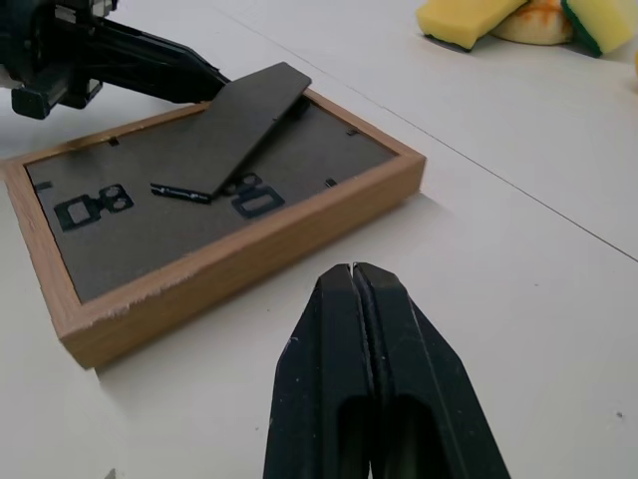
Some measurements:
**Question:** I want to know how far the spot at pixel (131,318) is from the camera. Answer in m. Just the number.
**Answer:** 0.13

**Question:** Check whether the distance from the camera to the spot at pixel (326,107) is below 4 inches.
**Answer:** no

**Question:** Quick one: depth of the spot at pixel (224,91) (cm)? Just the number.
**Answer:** 22

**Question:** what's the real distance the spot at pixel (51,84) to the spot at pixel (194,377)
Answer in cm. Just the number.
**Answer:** 15

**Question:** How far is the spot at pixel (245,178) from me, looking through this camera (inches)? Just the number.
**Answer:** 7

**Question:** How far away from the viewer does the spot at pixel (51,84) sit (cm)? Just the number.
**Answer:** 18

